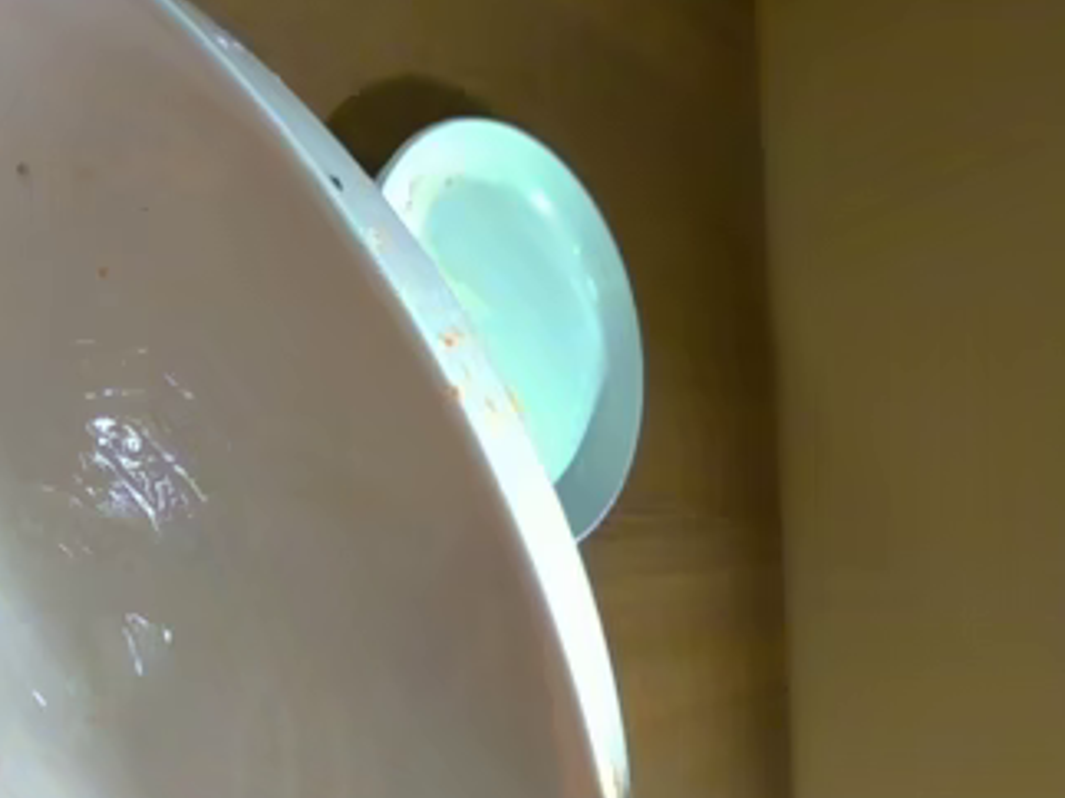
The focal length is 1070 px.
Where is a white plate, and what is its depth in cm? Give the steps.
Pixel: (486, 196)
Edge pixels: (446, 122), (633, 453)
Size in pixels = √((633 - 446)² + (453 - 122)²) = 380 px
Actual size ≈ 18.2 cm
Depth = focal length · actual size / size in pixels = 1070 · 18.2 / 380 = 51.2 cm
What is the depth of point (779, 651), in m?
0.727
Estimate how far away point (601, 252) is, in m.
0.535
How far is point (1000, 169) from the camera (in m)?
0.667
